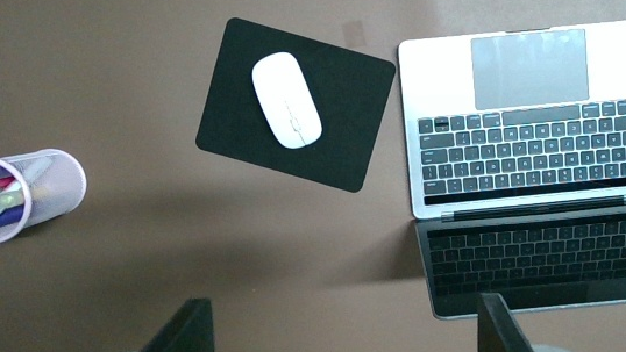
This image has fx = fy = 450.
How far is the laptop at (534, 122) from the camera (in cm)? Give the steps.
Real span ~ 21.2 cm
Opposite edges: (526, 30), (542, 208)
Span in the image = sqrt((542 - 526)**2 + (208 - 30)**2) = 179 px
Distance from the camera = focal length * real span / span in the image = 450 * 21.2 / 179 = 53.3 cm
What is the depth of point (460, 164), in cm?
53.3
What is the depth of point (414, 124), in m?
0.529
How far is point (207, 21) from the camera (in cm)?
52.8
